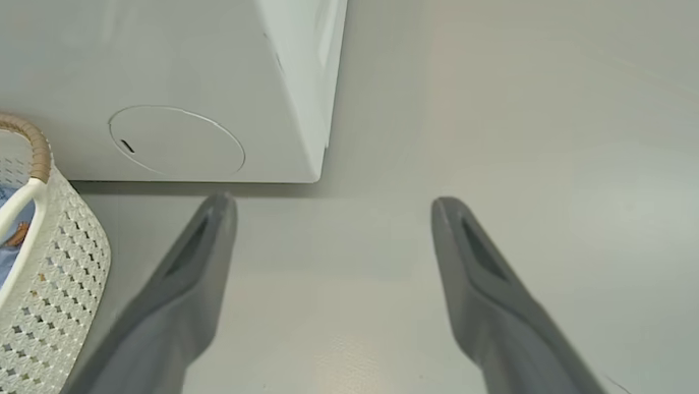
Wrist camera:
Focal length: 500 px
Input: hey which is further back, the basket at pixel x=69, y=257 or the point at x=471, y=164
Reply in plain English.
Output: As for the basket at pixel x=69, y=257 and the point at x=471, y=164, the farther away is the point at x=471, y=164.
Input: Find the difference in distance from the camera, the point at x=363, y=203 versus the point at x=132, y=328. Report lengths in mm. Reply in plain English.
Output: Relative to the point at x=132, y=328, the point at x=363, y=203 is further back by 395 mm.
Input: Quick one: depth of the point at x=106, y=189 (mm)? Reply in plain English.
Output: From the lens, the point at x=106, y=189 is about 504 mm away.
Input: how about the point at x=255, y=238, is it farther than 220 mm from the camera
Answer yes or no.
Output: yes
Input: How much is the distance from the basket at pixel x=69, y=257 to the point at x=535, y=274 (mm)? Reply in plain English.
Output: The 3D distance between the basket at pixel x=69, y=257 and the point at x=535, y=274 comes to 368 mm.
Input: depth of the point at x=535, y=274
Report lengths in mm. Reply in plain English.
Output: From the look of it, the point at x=535, y=274 is 412 mm from the camera.
Input: depth of the point at x=590, y=297
Report lengths in mm. Reply in plain English.
Output: The point at x=590, y=297 appears at a camera distance of 397 mm.
